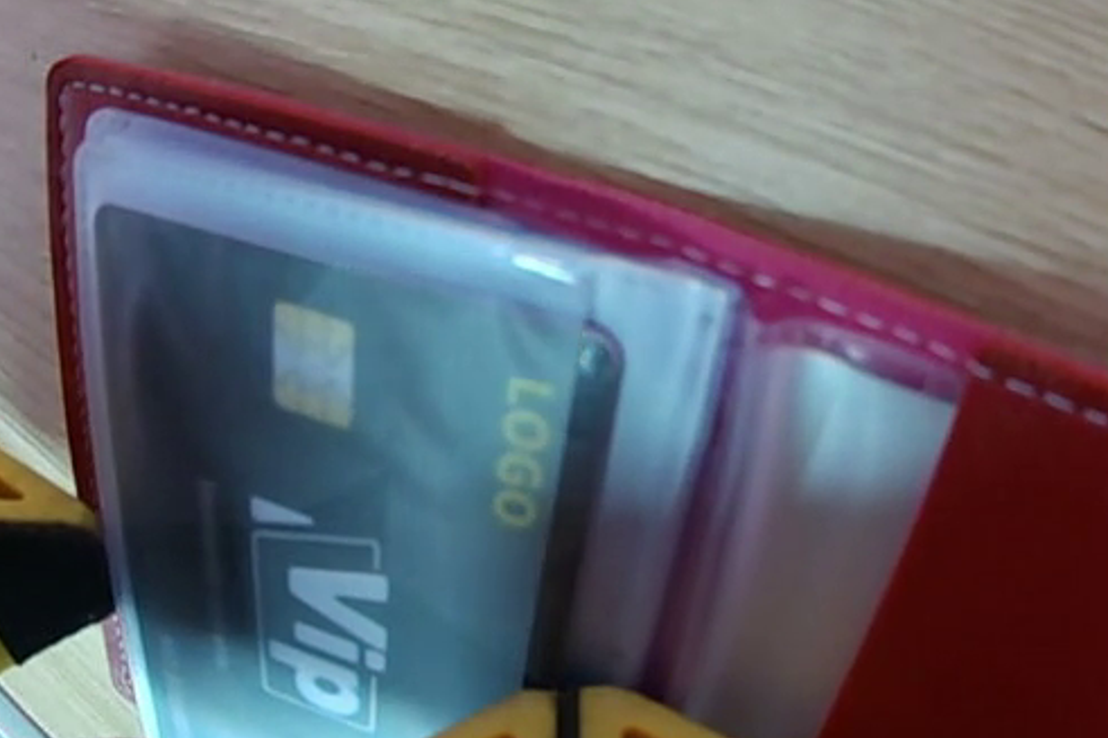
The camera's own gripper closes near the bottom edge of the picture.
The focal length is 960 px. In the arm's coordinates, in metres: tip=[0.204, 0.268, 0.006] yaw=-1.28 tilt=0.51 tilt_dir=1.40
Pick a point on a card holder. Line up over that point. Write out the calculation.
Card holder: pixel (1039, 642)
Spot straight below the gripper: (605, 706)
Gap right in the picture ≈ 0.041 m
Gap up in the picture ≈ 0.022 m
Picture right, in the arm's axes = (cos(yaw), sin(yaw)) = (cos(-1.28), sin(-1.28)) = (0.287, -0.958)
Picture up, in the arm's axes = (-sin(yaw), cos(yaw)) = (0.958, 0.287)
Move = gap right × picture right + gap up × picture up = 0.041 × (0.287, -0.958) + 0.022 × (0.958, 0.287) = (0.033, -0.033) m
Goal = tip + move = (0.204, 0.268) + (0.033, -0.033) = (0.237, 0.235) m
Distance to move = √(0.033² + (-0.033)²) = 0.047 m
Lined up before moving (within 0.02 m)? 0.047 ≥ 0.02, so no
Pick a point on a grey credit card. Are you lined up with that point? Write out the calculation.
Grey credit card: pixel (344, 488)
Spot straight below the gripper: (605, 706)
Gap right in the picture ≈ -0.023 m
Gap up in the picture ≈ 0.027 m
Picture right, in the arm's axes = (cos(yaw), sin(yaw)) = (cos(-1.28), sin(-1.28)) = (0.287, -0.958)
Picture up, in the arm's axes = (-sin(yaw), cos(yaw)) = (0.958, 0.287)
Move = gap right × picture right + gap up × picture up = -0.023 × (0.287, -0.958) + 0.027 × (0.958, 0.287) = (0.019, 0.030) m
Goal = tip + move = (0.204, 0.268) + (0.019, 0.030) = (0.223, 0.298) m
Distance to move = √(0.019² + 0.030²) = 0.036 m
Lined up (within 0.02 m)? 0.036 ≥ 0.02, so no
